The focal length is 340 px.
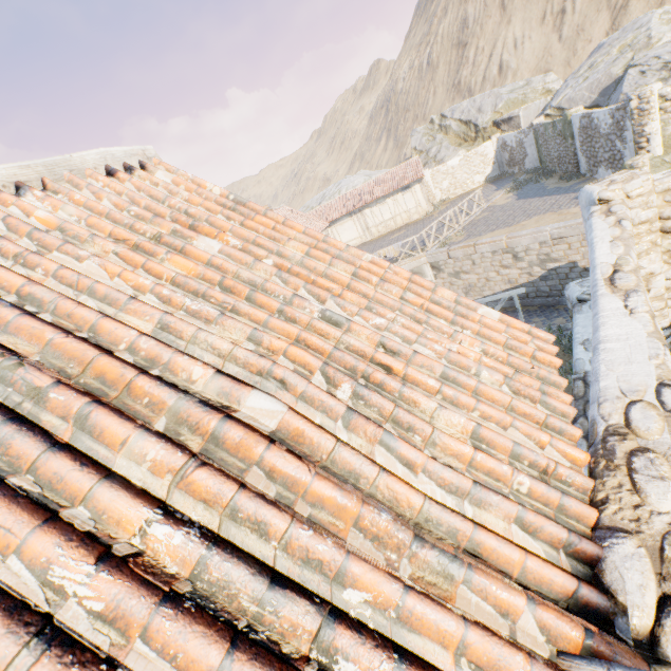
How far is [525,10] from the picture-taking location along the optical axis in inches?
1796

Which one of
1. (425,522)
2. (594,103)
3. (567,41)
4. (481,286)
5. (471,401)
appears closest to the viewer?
(425,522)

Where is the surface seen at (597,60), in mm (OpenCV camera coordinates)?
(16273, -17070, 20995)

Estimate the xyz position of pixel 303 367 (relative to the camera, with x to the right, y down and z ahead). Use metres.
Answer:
(-0.18, 0.17, 1.87)

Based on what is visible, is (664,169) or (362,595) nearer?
(362,595)

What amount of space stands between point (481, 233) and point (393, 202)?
13564 mm

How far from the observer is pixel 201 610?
3.25ft

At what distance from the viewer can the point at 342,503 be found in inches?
52.0

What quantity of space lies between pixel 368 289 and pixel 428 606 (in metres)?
2.02

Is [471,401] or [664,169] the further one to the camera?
[664,169]

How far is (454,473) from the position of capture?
5.12 ft

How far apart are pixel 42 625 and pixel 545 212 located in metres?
18.9

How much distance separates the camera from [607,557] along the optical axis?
1446 millimetres

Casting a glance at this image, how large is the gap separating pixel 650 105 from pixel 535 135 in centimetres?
1248

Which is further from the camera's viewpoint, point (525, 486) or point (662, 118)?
point (662, 118)

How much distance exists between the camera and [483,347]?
101 inches

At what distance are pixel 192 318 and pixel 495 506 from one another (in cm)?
180

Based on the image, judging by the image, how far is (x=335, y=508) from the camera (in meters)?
1.32

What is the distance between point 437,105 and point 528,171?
41.2 metres

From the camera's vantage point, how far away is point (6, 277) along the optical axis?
67.8 inches

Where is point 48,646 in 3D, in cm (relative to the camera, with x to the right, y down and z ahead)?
(-72, 77, 84)

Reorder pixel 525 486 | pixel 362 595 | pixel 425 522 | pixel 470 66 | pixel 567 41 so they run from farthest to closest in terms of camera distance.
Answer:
1. pixel 470 66
2. pixel 567 41
3. pixel 525 486
4. pixel 425 522
5. pixel 362 595

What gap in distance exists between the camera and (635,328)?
8.67 feet
